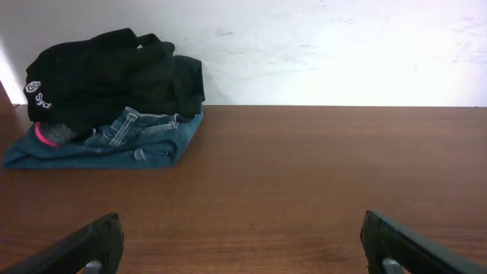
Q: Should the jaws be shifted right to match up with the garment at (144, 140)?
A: Nope.
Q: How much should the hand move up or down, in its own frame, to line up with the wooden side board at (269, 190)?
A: Down by 15.5 centimetres.
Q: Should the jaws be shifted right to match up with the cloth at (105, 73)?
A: Nope.
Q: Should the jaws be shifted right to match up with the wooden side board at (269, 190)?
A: Yep.
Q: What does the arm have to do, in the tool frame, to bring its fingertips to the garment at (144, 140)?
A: Left by 15.8 centimetres, down by 10.5 centimetres, forward by 28.1 centimetres.
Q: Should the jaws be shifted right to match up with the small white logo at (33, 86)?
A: Nope.
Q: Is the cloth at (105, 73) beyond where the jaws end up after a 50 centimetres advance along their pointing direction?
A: Nope.
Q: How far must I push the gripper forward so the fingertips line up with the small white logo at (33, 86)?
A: 27.9 centimetres.
